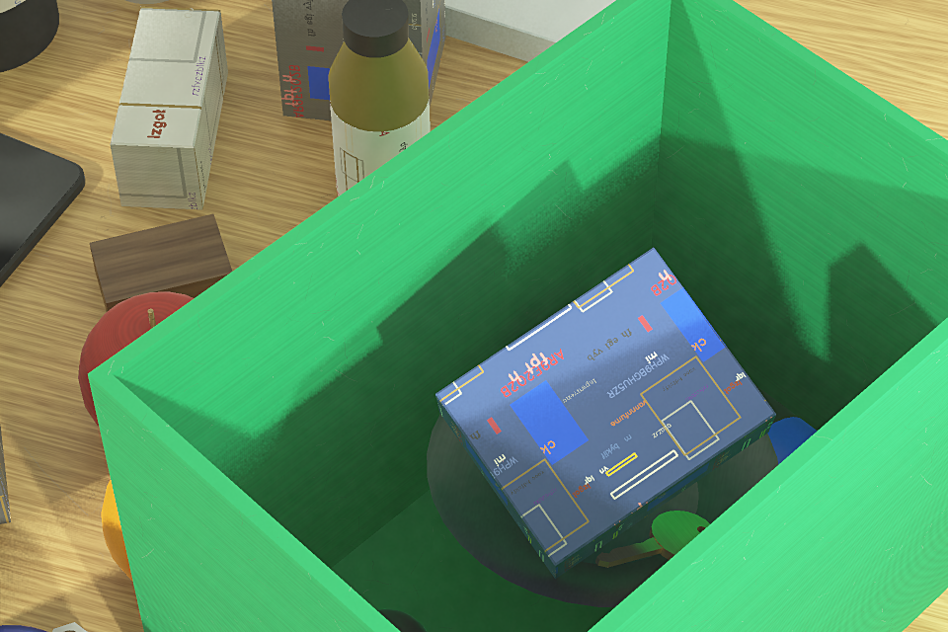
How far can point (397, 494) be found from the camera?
1.025 metres

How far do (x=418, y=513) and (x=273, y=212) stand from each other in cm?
19.6

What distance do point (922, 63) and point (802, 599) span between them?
0.434m

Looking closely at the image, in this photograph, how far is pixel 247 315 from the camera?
33.63 inches

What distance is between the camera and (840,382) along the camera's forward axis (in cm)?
101.6

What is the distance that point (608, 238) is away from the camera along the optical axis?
1032 millimetres

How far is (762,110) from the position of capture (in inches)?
37.24

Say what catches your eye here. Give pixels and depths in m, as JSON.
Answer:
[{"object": "box", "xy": [170, 109], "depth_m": 1.136}, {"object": "key", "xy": [661, 540], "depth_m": 0.895}]

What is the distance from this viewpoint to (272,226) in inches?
45.22

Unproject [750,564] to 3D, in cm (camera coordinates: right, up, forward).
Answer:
(9.5, -8.5, 80.5)

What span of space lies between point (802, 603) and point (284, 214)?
1.268 ft

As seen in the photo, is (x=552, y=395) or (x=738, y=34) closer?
(x=552, y=395)

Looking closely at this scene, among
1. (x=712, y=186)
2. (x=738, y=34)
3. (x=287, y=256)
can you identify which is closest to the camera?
(x=287, y=256)

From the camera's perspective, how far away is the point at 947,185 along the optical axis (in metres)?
0.886

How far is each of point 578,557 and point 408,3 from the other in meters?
0.351

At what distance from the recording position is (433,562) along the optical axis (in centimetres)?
102.0

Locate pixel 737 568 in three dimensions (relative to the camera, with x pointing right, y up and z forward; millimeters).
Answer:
(90, -86, 797)

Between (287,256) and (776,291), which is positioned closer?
(287,256)
